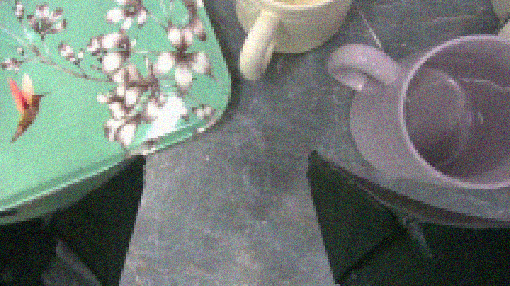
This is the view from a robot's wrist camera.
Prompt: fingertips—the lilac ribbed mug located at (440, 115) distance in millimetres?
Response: 211mm.

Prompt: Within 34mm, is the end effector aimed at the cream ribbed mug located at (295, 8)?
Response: Nope.

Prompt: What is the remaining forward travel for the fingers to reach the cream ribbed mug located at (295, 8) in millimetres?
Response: 93mm.

